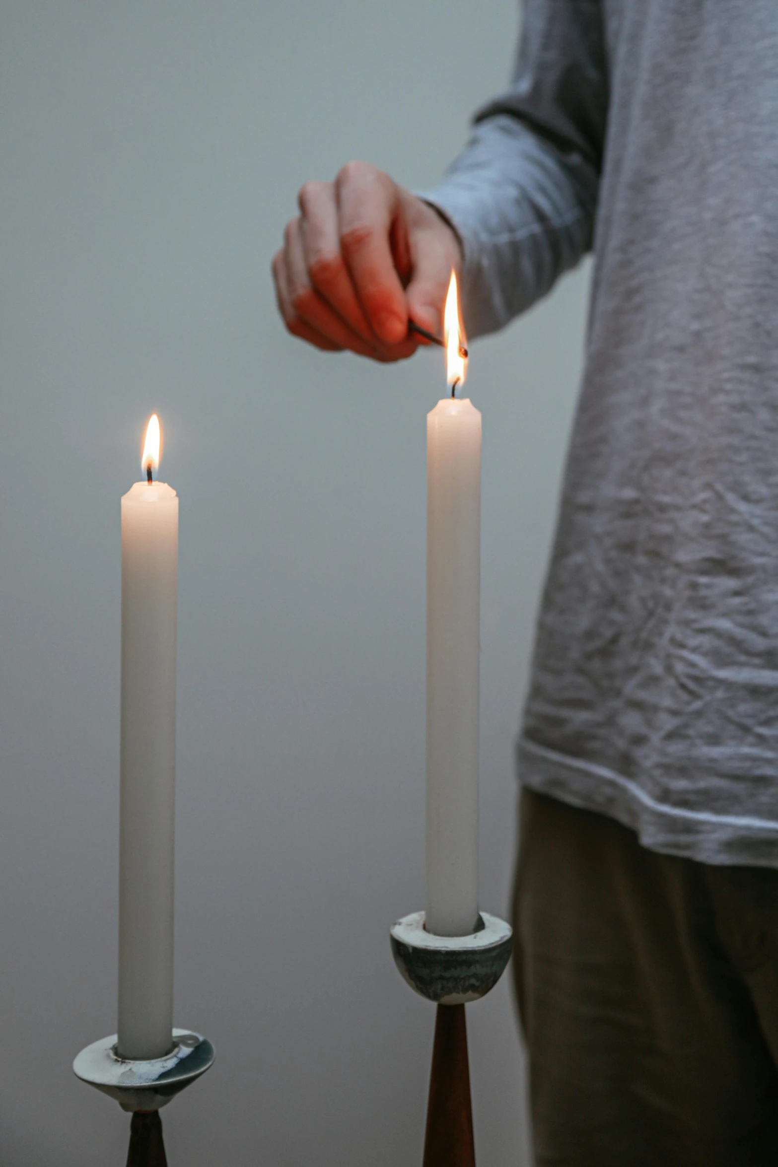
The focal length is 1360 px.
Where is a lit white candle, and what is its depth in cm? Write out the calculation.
Location: (454, 653)
Edge pixels: (454, 280), (454, 933)
Apparent size = 933 - 280 = 653 px
Real size ~ 26.2 cm
Depth = focal length * real size / apparent size = 1360 * 26.2 / 653 = 54.6 cm
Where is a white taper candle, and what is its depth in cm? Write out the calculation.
Location: (146, 767)
Edge pixels: (146, 1056), (151, 482)
Apparent size = sqrt((151 - 146)**2 + (1056 - 482)**2) = 574 px
Real size ~ 22.3 cm
Depth = focal length * real size / apparent size = 1360 * 22.3 / 574 = 52.8 cm
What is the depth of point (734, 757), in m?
0.806
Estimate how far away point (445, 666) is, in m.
0.547
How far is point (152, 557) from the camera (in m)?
0.525
